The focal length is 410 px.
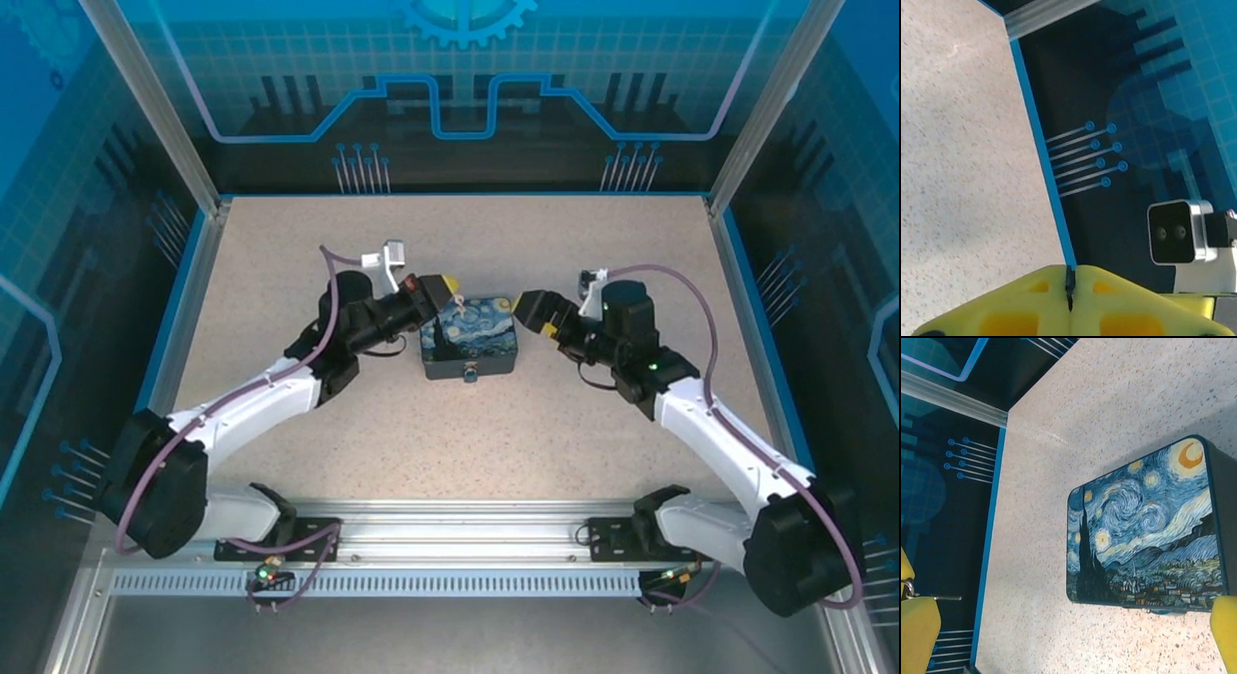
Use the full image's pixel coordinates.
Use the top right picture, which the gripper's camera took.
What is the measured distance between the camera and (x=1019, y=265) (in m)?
0.573

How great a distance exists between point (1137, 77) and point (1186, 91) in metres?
0.096

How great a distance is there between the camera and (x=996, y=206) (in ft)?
1.848

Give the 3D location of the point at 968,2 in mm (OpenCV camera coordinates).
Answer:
(-172, -284, 672)

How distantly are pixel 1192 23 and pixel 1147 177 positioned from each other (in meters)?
0.293

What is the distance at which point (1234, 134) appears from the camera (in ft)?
2.238

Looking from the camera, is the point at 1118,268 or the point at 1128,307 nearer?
the point at 1128,307

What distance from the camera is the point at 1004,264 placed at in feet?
1.764

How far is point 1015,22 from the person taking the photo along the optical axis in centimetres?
83.0

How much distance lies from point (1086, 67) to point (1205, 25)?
0.776ft

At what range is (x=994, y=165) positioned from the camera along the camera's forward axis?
59.1 centimetres

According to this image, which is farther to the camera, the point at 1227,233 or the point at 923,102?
the point at 923,102

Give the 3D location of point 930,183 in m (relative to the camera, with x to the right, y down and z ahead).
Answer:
(-0.154, 0.016, 0.449)

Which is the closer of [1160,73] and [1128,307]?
[1128,307]

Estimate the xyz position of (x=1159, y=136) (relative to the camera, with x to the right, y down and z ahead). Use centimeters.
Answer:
(16.5, -5.8, 73.5)

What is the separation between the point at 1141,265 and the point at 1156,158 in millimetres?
194

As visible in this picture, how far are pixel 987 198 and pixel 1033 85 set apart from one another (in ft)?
1.217

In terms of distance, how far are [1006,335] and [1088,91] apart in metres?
0.747

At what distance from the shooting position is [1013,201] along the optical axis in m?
0.611

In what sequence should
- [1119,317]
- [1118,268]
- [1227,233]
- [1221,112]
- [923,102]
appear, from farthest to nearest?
[1118,268] → [1221,112] → [923,102] → [1227,233] → [1119,317]

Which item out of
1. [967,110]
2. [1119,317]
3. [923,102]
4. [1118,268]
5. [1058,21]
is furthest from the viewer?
[1058,21]

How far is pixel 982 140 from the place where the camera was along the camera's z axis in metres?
0.580

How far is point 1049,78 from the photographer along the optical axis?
83.3 cm
